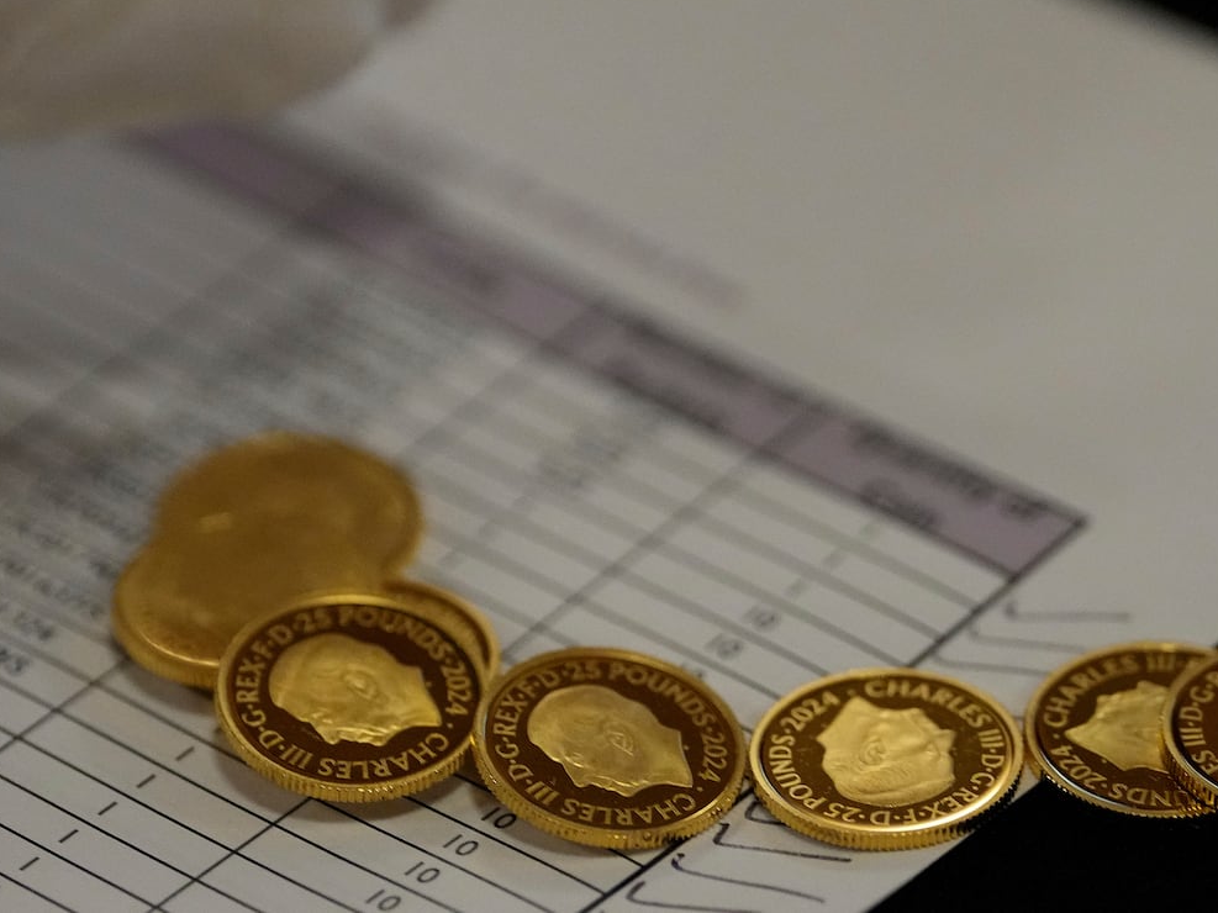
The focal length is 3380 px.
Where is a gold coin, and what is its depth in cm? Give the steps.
Position in the image: (609, 748)
Endpoints: (478, 726), (744, 771)
Span in pixels = sqrt((744 - 478)^2 + (771 - 726)^2) = 270 px
Actual span ≈ 2.2 cm
Depth = focal length * actual span / span in pixels = 3380 * 2.2 / 270 = 27.5 cm
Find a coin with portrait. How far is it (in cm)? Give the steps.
Position in the image: (885, 758)
Endpoints: (752, 761), (1018, 754)
Span in pixels = sqrt((1018 - 752)^2 + (761 - 754)^2) = 266 px
Actual span ≈ 2.2 cm
Depth = focal length * actual span / span in pixels = 3380 * 2.2 / 266 = 28.0 cm
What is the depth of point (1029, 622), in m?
0.292
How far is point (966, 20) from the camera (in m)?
0.378
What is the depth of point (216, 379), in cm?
32.1
